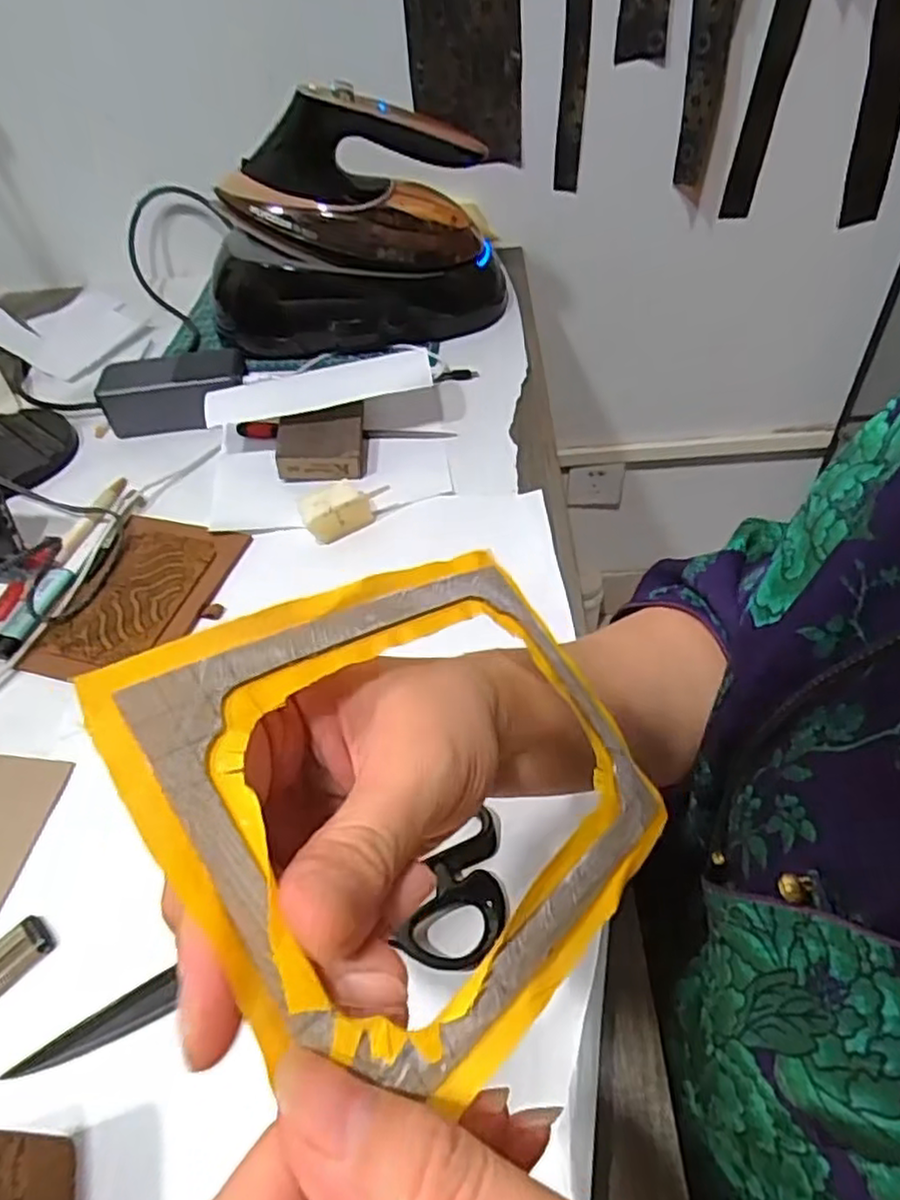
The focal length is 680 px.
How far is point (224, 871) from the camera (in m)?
0.174
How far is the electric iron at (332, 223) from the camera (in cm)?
66.6
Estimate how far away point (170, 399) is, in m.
0.604
